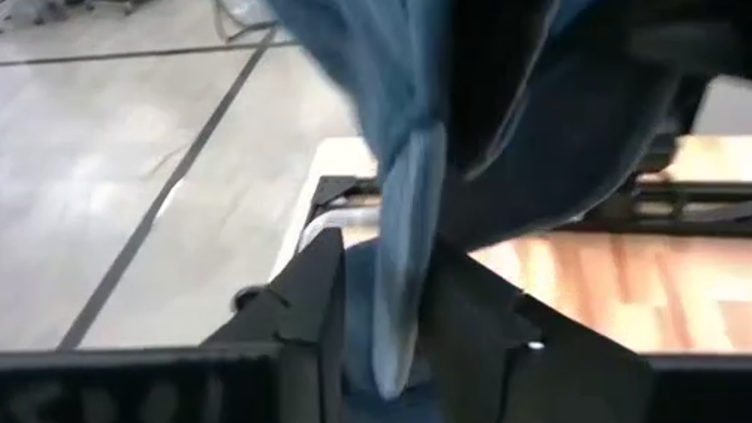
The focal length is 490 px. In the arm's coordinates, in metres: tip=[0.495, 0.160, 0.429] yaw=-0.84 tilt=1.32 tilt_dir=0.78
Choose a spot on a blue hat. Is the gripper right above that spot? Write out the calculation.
Blue hat: at (398, 238)
Going straight down, the gripper lands at: (383, 251)
Error right in the picture ≈ 0.004 m
Error up in the picture ≈ -0.012 m, after correcting for the viewing angle (in raw pixels, the point is above the landing spot)
Picture right, in the arm's axes = (cos(yaw), sin(yaw)) = (cos(-0.84), sin(-0.84)) = (0.667, -0.745)
Picture up, in the arm's axes = (-sin(yaw), cos(yaw)) = (0.745, 0.667)
Move = error right × picture right + error up × picture up = 0.004 × (0.667, -0.745) + (-0.012) × (0.745, 0.667) = (-0.006, -0.011) m
Goal = tip + move = (0.495, 0.160) + (-0.006, -0.011) = (0.489, 0.149) m
Distance to move = √((-0.006)² + (-0.011)²) = 0.013 m
Lined up (within 0.02 m)? 0.013 < 0.02, so yes
